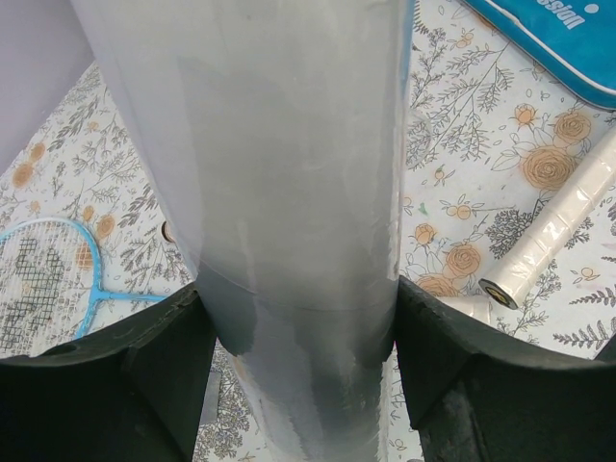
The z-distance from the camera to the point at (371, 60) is 6.3 cm.
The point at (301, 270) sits 8.4 cm from the camera.
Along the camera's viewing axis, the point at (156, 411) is 7.0 cm out.
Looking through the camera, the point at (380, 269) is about 9.6 cm away.
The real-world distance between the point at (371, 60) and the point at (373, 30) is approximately 0.4 cm.
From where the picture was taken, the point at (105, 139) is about 50.8 cm away.
